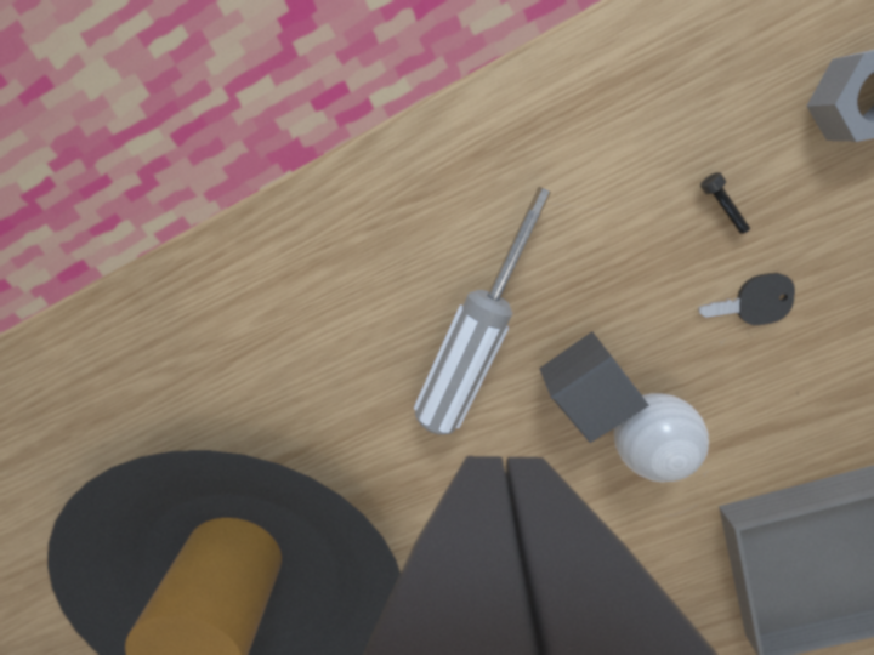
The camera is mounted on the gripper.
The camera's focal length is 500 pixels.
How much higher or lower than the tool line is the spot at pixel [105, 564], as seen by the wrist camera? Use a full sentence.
Relative to where the jaws point in the wrist view, the spot at pixel [105, 564] is 17.1 cm down.

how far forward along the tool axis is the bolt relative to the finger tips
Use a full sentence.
Measured along the approach axis, the fingertips are short of the bolt by 14.6 cm.

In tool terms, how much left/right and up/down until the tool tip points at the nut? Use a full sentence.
To aim the arm at the nut, jog it 14.0 cm to the right and 8.0 cm up.

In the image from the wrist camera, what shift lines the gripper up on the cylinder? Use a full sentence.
The horizontal and vertical correction to target the cylinder is 12.9 cm to the left and 14.5 cm down.

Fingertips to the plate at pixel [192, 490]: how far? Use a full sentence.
The gap between the jaw tips and the plate is about 24.4 cm.

